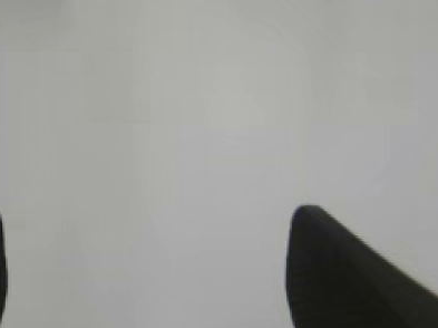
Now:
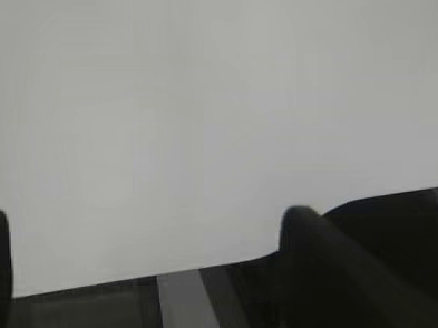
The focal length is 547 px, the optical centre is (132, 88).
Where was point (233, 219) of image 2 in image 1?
out of view
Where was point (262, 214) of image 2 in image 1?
out of view
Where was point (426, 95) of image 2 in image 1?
out of view
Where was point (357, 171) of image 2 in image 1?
out of view
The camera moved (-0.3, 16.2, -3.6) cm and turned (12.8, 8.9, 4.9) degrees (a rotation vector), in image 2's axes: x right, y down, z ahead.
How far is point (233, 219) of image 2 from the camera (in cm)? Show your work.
Match in image 1: out of view, so can't triangulate
Depth by eye ≈ 31.6 cm
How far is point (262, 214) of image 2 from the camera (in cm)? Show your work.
Match in image 1: out of view, so can't triangulate
Depth by eye ≈ 31.5 cm
